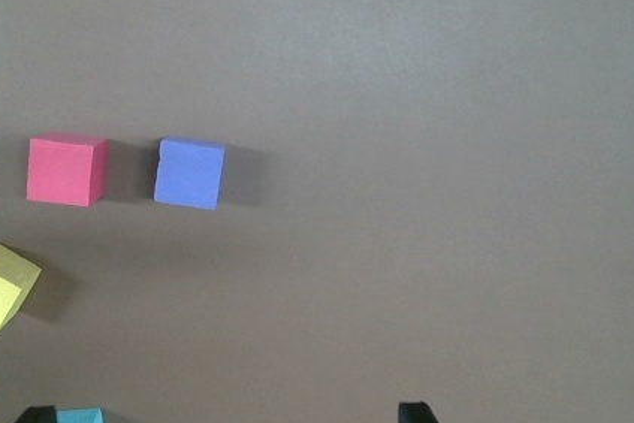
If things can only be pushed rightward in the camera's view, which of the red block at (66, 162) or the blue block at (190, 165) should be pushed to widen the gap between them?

the blue block

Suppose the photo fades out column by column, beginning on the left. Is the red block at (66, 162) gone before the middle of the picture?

yes

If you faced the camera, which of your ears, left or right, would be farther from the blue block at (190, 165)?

left

